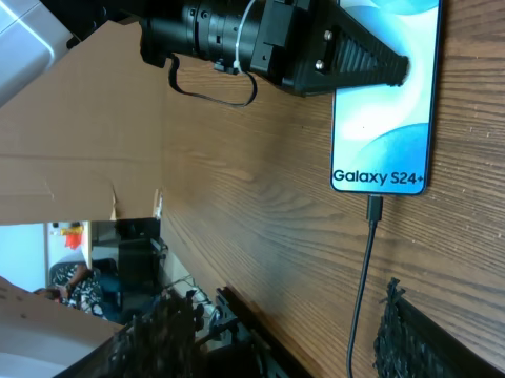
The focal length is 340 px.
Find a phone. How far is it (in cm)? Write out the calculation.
Pixel: (383, 113)
Endpoints: (335, 92), (434, 98)
Span in the image = √((434 - 335)² + (98 - 92)²) = 99 px
Real span ≈ 7.4 cm
Depth = focal length × real span / span in the image = 340 × 7.4 / 99 = 25.4 cm
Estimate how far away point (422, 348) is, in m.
0.07
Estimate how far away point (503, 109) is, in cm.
22.8
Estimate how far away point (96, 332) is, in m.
0.30
